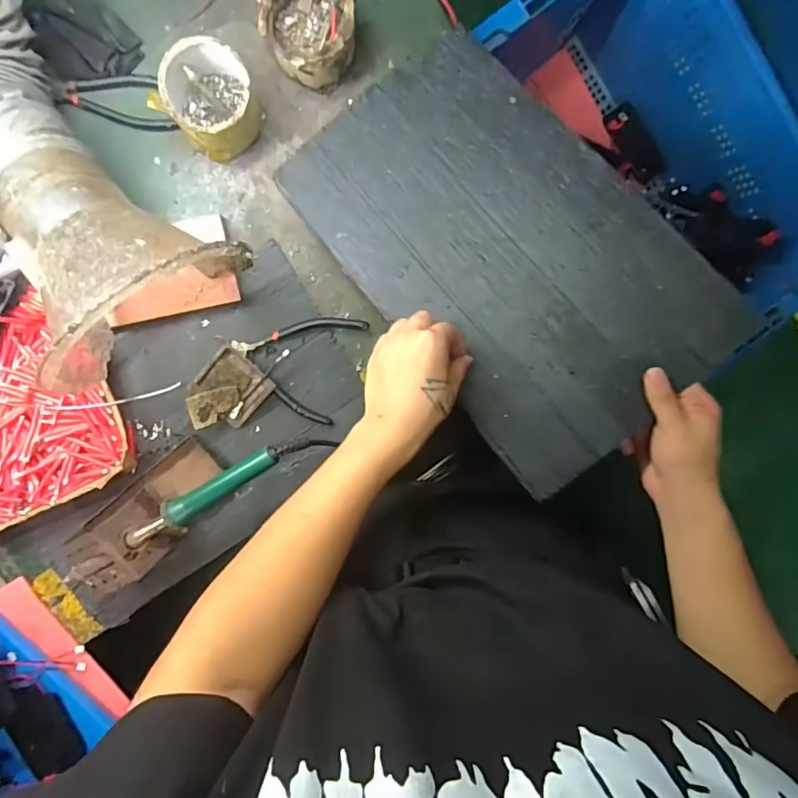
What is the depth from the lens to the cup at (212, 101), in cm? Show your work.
Edges: (163, 55), (258, 137)
True size parallel to the image plane: about 12.2 cm
Size in the image = sqrt((258 - 163)^2 + (137 - 55)^2) = 125 px
Focal length: about 520 px
Depth = focal length * true size / size in the image = 520 * 12.2 / 125 = 50.8 cm
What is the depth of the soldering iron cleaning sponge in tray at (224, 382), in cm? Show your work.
Edges: (252, 363), (194, 429)
True size parallel to the image plane: about 9.6 cm
Size in the image = sqrt((252 - 194)^2 + (429 - 363)^2) = 88 px
Depth = focal length * true size / size in the image = 520 * 9.6 / 88 = 56.7 cm
